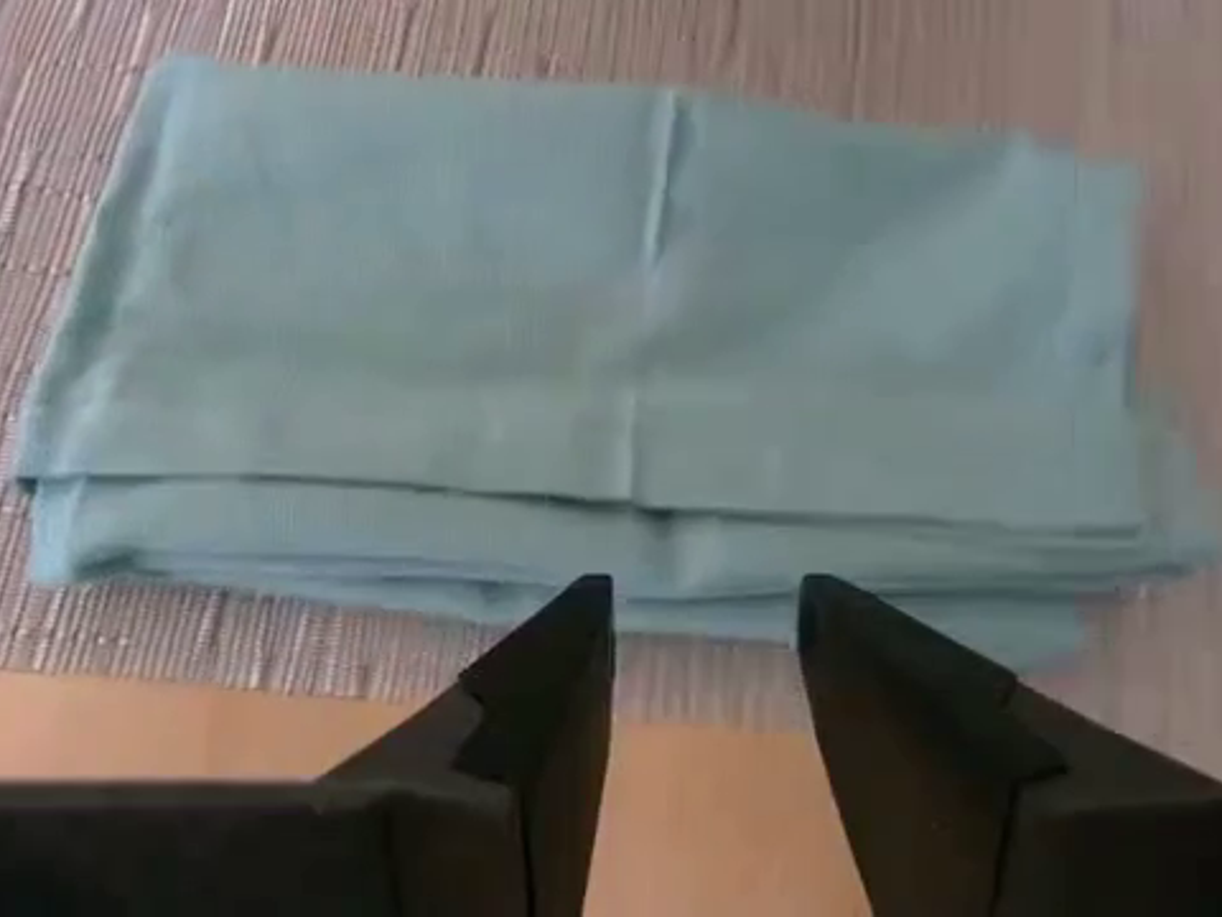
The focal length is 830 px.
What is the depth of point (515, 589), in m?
0.175
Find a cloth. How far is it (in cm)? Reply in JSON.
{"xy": [510, 334], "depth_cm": 19.7}
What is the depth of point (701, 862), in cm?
17.3
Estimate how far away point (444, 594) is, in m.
0.175
